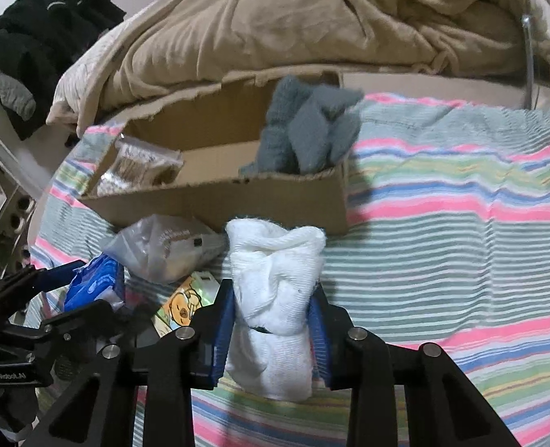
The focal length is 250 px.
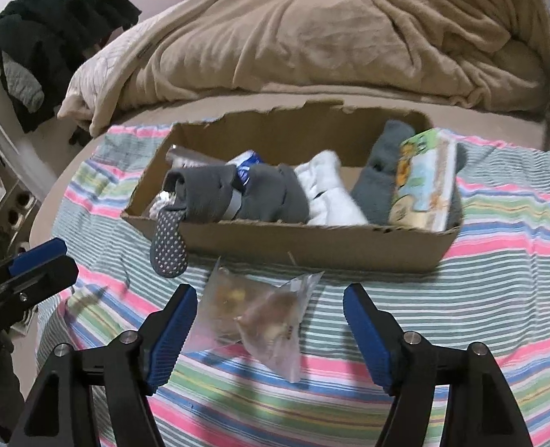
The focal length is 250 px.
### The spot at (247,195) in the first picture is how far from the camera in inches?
The photo places the spot at (247,195) in the first picture at a depth of 5.6 in.

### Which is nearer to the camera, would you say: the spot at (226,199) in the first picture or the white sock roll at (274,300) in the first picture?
Depth-wise, of the spot at (226,199) in the first picture and the white sock roll at (274,300) in the first picture, the nearer is the white sock roll at (274,300) in the first picture.

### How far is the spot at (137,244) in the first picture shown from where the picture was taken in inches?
In camera coordinates, the spot at (137,244) in the first picture shown has a depth of 6.4 in.

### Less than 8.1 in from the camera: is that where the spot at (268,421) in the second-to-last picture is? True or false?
true

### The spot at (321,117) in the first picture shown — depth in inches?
The camera's distance to the spot at (321,117) in the first picture shown comes out to 5.1 in.

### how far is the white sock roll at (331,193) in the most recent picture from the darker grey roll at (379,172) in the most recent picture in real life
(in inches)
The distance separating the darker grey roll at (379,172) in the most recent picture and the white sock roll at (331,193) in the most recent picture is roughly 1.7 in.

